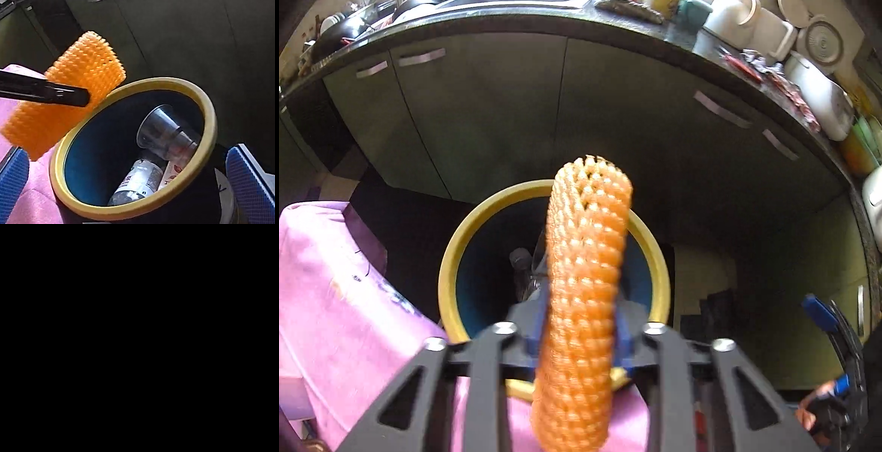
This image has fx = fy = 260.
the bin @ column 208, row 114-pixel column 48, row 0 closer to camera	the bin @ column 208, row 114
the bottle @ column 135, row 178 depth estimate	36.2 centimetres
pixel column 50, row 166 vs pixel column 125, row 110 nearer	pixel column 50, row 166
pixel column 242, row 37/pixel column 60, row 5 closer to camera	pixel column 242, row 37
pixel column 82, row 13 camera distance	101.6 centimetres
distance between pixel column 242, row 37 and the bottle @ column 135, row 178	36.7 centimetres
